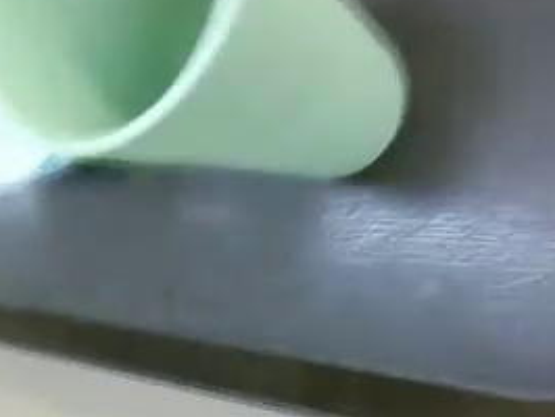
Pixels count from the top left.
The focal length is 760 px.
Query: how far between the point at (474, 330) and the point at (330, 395)
A) 6 cm
B) 13 cm
Result: A
Query: The point at (255, 151) — depth?
A) 23 cm
B) 11 cm
Result: A
Query: The point at (88, 48) and the point at (330, 395): how much farther off is the second one?
A) 15 cm
B) 3 cm
C) 7 cm
Result: C
Query: How far is the point at (526, 395) from me, looking through this camera?
A) 53 cm
B) 8 cm
C) 28 cm
D) 15 cm
Result: C
Query: How far back from the lens is the point at (474, 330)?
A) 30 cm
B) 59 cm
C) 15 cm
D) 119 cm
Result: A
Query: Depth estimate for the point at (276, 409), please.
A) 16 cm
B) 30 cm
C) 4 cm
D) 8 cm
Result: B
